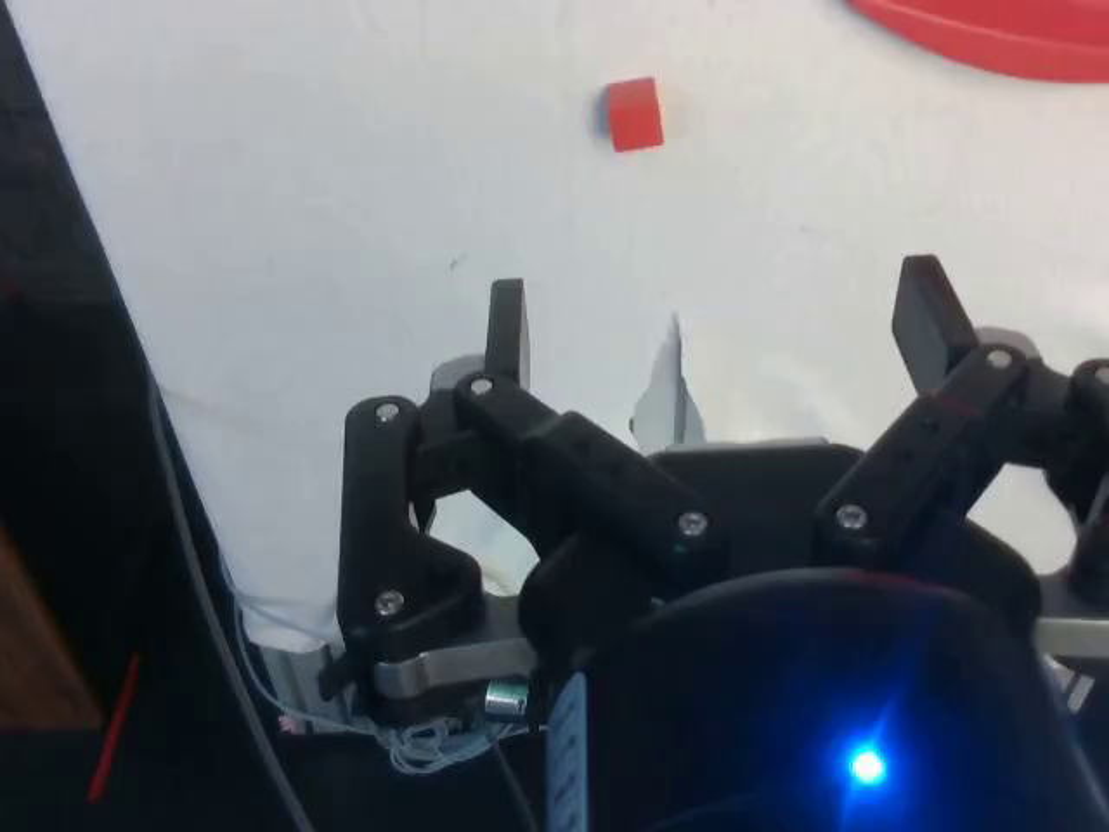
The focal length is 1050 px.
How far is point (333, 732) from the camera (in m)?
1.092
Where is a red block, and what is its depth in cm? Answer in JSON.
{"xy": [633, 99], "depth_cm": 60.7}
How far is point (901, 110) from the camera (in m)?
0.627
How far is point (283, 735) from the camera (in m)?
1.099
